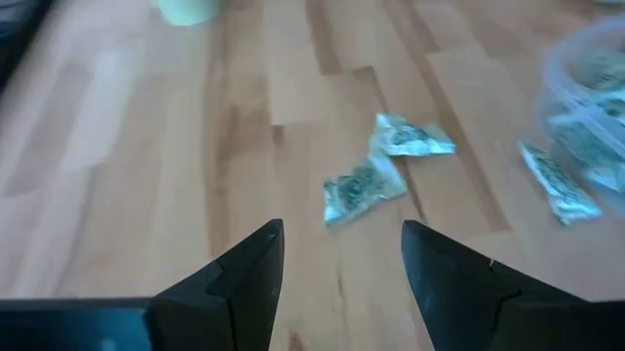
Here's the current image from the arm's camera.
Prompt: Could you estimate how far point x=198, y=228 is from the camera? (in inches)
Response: 8.1

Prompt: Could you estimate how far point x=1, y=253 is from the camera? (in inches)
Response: 8.6

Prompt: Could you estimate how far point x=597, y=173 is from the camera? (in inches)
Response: 6.8

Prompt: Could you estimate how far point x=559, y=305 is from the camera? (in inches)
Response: 1.8

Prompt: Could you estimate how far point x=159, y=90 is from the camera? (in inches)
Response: 11.2

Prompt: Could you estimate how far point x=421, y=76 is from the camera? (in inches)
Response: 9.6

